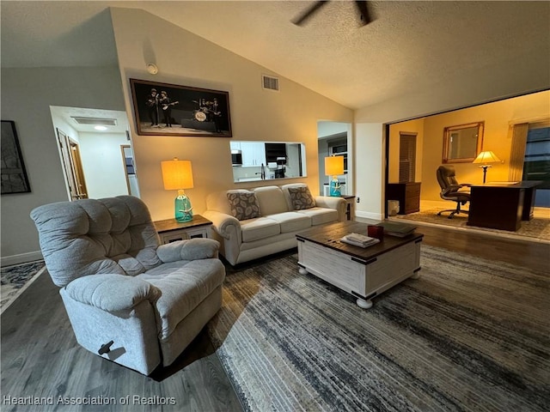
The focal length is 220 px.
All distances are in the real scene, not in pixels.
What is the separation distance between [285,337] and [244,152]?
4.62 m

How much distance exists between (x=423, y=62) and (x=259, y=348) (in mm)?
3961

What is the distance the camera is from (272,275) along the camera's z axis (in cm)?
247

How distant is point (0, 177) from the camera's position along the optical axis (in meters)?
3.03

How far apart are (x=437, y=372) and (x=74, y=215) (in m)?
2.42

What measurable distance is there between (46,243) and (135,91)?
2.10 m

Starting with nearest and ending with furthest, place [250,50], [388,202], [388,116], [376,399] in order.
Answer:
[376,399] → [250,50] → [388,116] → [388,202]

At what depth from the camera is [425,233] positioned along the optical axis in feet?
11.9

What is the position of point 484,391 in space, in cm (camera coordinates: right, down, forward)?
(105, 93, 112)

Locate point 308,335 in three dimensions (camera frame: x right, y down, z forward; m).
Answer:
(0.23, 0.91, 1.58)

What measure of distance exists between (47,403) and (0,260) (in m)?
3.29

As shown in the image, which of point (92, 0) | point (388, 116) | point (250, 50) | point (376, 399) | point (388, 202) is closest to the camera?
point (376, 399)

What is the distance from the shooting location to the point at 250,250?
107 inches

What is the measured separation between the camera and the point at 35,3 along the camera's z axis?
6.85 feet

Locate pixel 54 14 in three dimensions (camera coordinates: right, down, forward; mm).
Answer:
(-2221, -1935, 2252)

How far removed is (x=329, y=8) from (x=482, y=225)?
4049 millimetres

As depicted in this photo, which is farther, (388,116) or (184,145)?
(388,116)

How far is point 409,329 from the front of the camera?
157 centimetres

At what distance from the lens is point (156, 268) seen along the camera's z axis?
5.94 feet

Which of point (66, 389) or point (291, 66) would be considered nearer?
point (66, 389)

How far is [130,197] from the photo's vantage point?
6.38 feet

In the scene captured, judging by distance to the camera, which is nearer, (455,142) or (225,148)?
(225,148)

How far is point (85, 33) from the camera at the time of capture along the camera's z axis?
8.57 feet
